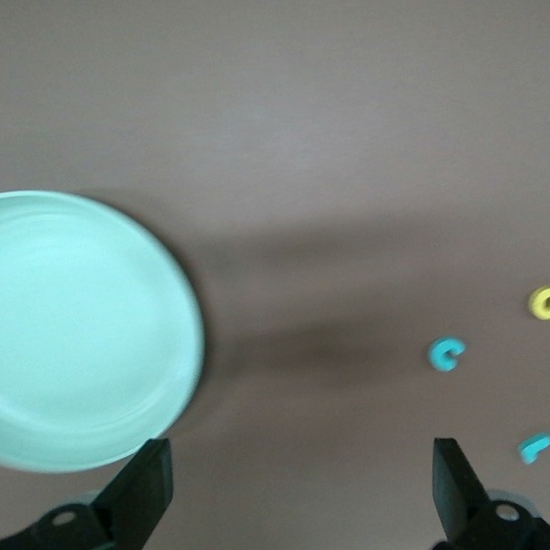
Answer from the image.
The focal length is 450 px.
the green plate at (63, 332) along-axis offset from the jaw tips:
15.4 cm.
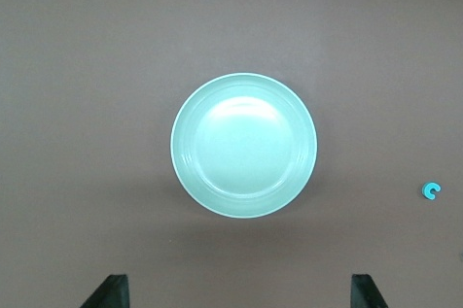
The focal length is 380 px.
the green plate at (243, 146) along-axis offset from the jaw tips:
36.7 cm.
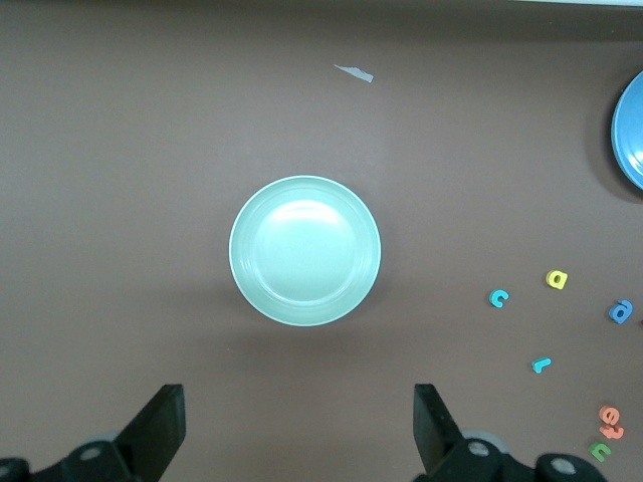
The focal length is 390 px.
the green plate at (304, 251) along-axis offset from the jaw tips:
36.5 cm.
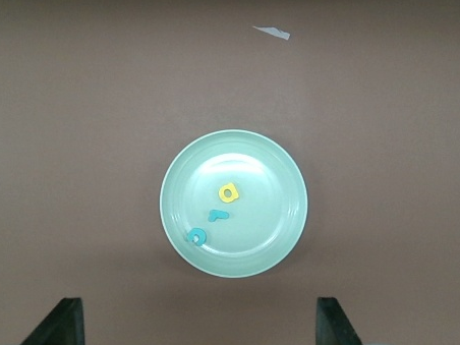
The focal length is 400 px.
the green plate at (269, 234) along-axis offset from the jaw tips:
37.2 cm.
